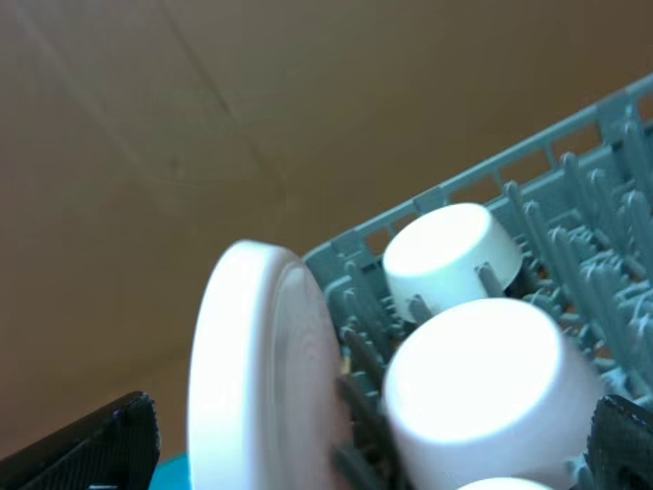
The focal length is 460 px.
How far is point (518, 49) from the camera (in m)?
0.52
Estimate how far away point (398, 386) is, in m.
0.24
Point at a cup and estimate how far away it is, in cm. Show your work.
Location: (493, 391)
Endpoints: (385, 406), (601, 389)
Size in the image = sqrt((601 - 385)**2 + (406 - 389)**2) = 217 px
Physical size ~ 10.6 cm
Depth = focal length * physical size / size in the image = 460 * 10.6 / 217 = 22.5 cm
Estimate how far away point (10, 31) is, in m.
0.51
